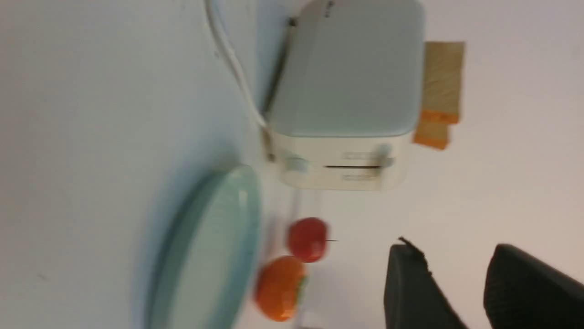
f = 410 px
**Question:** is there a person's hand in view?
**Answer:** No, there's no hand in the photo.

**Question:** how far away is the point at x=346, y=73 from the spot at x=38, y=172
No need to be exact.
**Answer:** approx. 34 cm

**Question:** Depth check: which is nearer the camera, the spot at x=562, y=140 or the point at x=346, y=73?
**Answer:** the point at x=346, y=73

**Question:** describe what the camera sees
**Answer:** A blurry view of a white surface with a pale green plate, a round red item, a round orange item, a grey-topped white appliance and some brown blocky items, with dark gripper fingers at the lower right.

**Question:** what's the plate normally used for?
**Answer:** It's normally used for serving or holding food.

